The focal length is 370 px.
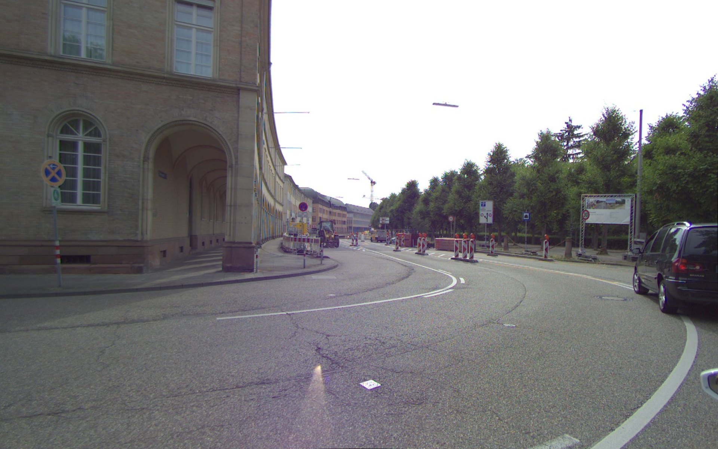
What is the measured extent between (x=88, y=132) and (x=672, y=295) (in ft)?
50.4

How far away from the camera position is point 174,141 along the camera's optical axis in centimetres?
1445

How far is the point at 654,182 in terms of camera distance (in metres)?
20.8

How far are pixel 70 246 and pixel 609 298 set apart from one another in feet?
47.5

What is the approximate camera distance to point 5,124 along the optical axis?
10234 mm

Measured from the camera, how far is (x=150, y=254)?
12.2m

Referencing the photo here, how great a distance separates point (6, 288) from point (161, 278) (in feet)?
9.97

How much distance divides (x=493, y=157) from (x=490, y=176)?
210 centimetres

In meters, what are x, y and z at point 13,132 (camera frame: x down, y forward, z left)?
(-2.54, 10.32, 9.75)

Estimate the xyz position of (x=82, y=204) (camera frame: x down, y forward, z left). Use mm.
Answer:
(-653, 11041, 8379)

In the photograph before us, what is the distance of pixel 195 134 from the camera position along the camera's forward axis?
14.6 metres

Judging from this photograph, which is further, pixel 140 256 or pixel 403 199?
pixel 403 199

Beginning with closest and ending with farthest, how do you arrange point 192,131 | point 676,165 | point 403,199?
point 192,131, point 676,165, point 403,199

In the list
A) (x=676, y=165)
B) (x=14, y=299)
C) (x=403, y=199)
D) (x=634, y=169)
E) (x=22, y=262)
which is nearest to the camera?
(x=14, y=299)

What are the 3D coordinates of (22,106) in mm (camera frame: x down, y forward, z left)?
(-3255, 10347, 9532)

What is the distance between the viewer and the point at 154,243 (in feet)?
41.5

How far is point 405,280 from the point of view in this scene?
11.2 m

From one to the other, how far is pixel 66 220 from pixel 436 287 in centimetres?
1078

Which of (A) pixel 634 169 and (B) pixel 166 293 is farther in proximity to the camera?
(A) pixel 634 169

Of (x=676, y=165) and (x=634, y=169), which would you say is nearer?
(x=676, y=165)

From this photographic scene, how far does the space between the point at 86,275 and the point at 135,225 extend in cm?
198

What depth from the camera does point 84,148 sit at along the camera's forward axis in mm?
11412

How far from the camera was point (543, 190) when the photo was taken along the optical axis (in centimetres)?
3269
